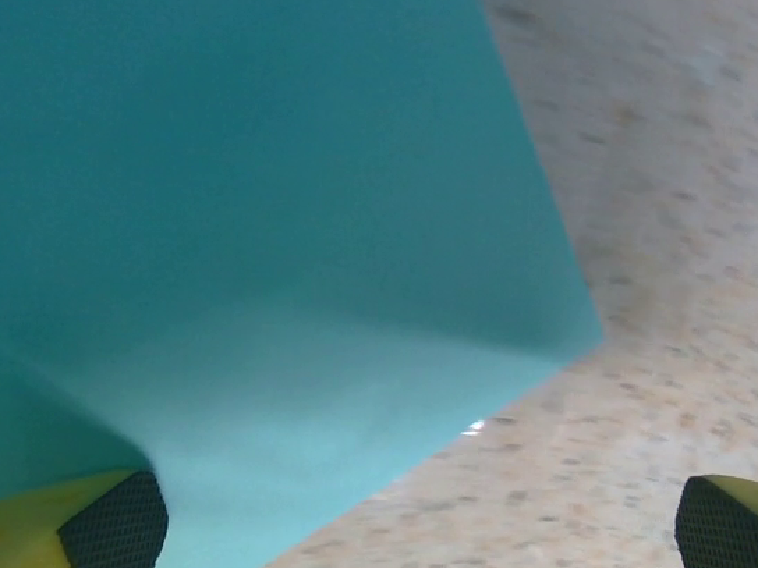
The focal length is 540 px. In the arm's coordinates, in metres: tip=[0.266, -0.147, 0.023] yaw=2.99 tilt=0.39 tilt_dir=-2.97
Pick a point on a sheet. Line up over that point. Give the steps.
Sheet: at (244, 216)
Spot straight below the gripper: (391, 449)
Offset right in the picture ≈ -0.023 m
Offset up in the picture ≈ 0.048 m
Picture right, in the arm's axes = (cos(yaw), sin(yaw)) = (cos(2.99), sin(2.99)) = (-0.989, 0.151)
Picture up, in the arm's axes = (-sin(yaw), cos(yaw)) = (-0.151, -0.989)
Move = offset right · picture right + offset up · picture up = -0.023 · (-0.989, 0.151) + 0.048 · (-0.151, -0.989) = (0.015, -0.051) m
Target = tip + move = (0.266, -0.147) + (0.015, -0.051) = (0.281, -0.198) m
Distance to move = √(0.015² + (-0.051)²) = 0.053 m
Lined up already (within 0.02 m)? 0.053 ≥ 0.02, so no
